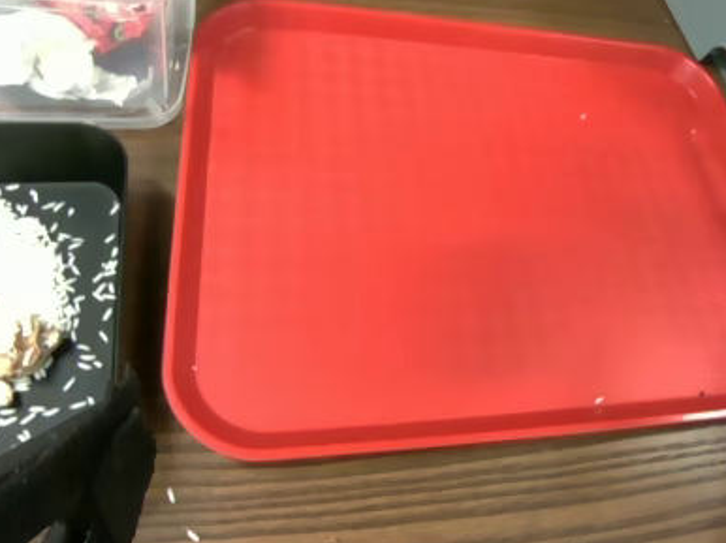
### What's the planar correction from the current tool axis to the white tissue at pixel (25,47)?
left by 21.5cm / up by 1.1cm

